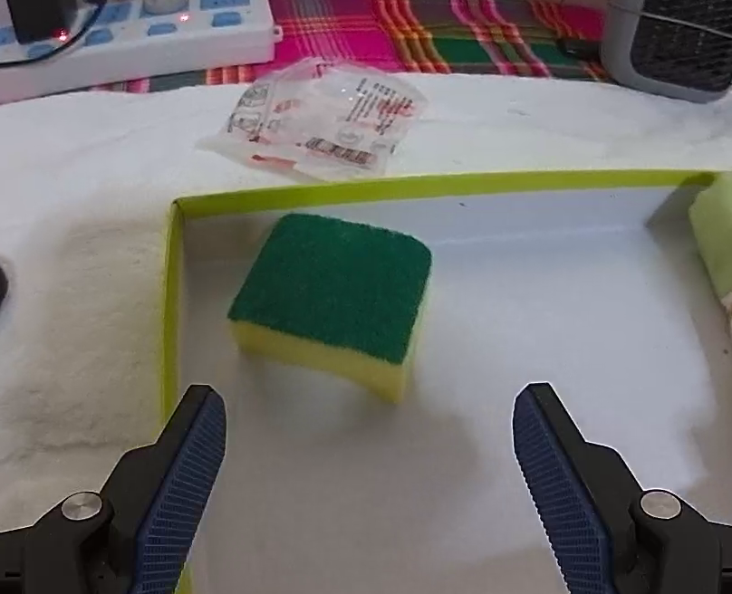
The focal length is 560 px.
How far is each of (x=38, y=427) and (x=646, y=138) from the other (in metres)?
0.345

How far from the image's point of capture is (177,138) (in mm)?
250

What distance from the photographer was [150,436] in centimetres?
16.7

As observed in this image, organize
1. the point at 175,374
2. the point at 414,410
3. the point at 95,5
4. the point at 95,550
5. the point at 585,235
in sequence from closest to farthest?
the point at 95,550
the point at 175,374
the point at 414,410
the point at 585,235
the point at 95,5

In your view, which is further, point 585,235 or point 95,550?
point 585,235

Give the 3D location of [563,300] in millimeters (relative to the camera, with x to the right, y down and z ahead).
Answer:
(78, 2, 211)

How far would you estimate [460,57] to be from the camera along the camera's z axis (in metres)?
0.349

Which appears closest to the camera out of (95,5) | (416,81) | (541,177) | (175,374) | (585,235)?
(175,374)

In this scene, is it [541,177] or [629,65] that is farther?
[629,65]

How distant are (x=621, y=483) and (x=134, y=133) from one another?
258 mm

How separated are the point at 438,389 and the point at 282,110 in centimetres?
14.8

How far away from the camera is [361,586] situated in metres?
0.144

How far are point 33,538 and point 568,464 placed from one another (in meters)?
0.086

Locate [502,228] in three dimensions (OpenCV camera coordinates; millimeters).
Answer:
(56, -27, 222)

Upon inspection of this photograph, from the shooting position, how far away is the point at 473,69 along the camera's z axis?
34.2 centimetres

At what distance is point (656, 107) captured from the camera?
330 mm

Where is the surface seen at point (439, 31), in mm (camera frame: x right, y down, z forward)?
(54, -193, 371)

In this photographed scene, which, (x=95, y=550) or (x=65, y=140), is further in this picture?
(x=65, y=140)

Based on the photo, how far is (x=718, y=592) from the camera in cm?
5.6

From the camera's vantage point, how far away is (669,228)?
0.787 ft

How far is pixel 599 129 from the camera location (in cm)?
30.3

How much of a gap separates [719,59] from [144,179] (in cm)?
37.6
